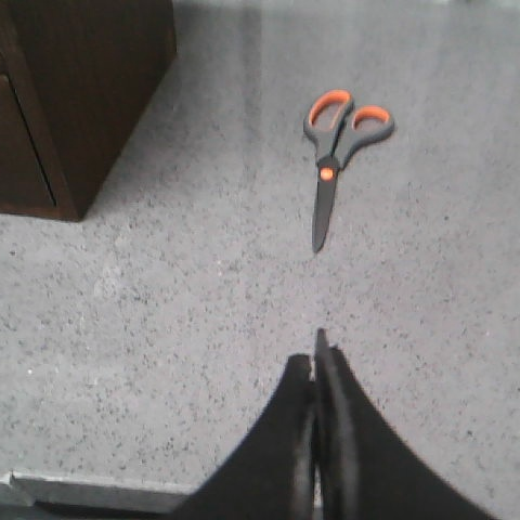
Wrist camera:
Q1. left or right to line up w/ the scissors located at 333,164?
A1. The answer is right.

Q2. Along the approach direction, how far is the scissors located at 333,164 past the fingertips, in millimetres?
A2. Approximately 331 millimetres.

